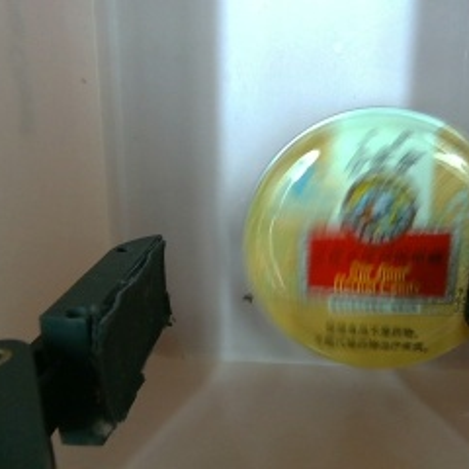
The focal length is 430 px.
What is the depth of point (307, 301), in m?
0.118
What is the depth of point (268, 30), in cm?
12.3
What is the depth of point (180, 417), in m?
0.119
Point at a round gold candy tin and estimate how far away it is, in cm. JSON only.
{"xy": [382, 196], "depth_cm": 9.3}
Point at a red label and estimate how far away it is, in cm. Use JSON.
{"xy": [399, 268], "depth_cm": 9.8}
